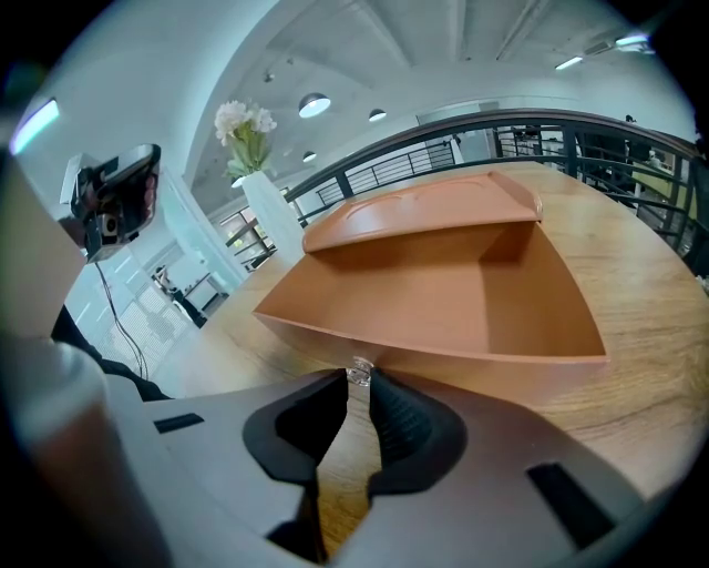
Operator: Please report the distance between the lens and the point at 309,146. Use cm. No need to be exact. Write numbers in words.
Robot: Four hundred thirty-seven centimetres.
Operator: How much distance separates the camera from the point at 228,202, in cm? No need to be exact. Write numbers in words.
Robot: Three hundred sixty-five centimetres.
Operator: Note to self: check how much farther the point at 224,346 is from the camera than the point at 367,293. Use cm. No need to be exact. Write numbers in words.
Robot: Seven centimetres.
